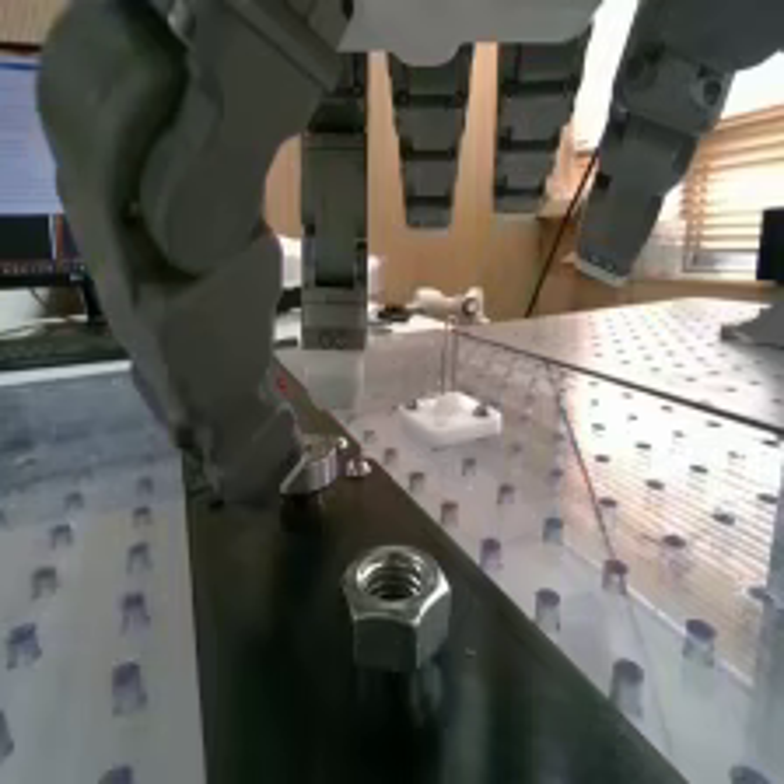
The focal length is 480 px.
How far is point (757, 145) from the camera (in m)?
2.328
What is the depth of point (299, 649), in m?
0.100
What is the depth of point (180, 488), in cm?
18.8
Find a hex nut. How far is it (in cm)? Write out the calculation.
Pixel: (400, 617)
Endpoints: (351, 609), (449, 609)
Apparent size = 449 - 351 = 98 px
Real size ≈ 1.8 cm
Depth = focal length * real size / apparent size = 480 * 1.8 / 98 = 8.8 cm
